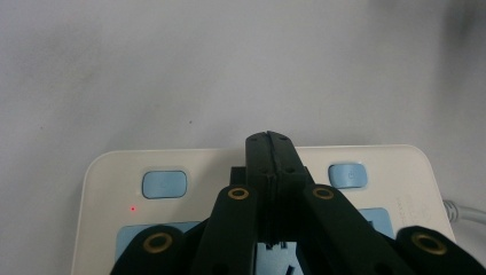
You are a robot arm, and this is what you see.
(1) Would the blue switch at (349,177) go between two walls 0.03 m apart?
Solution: Yes
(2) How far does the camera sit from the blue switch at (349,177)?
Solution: 0.120 m
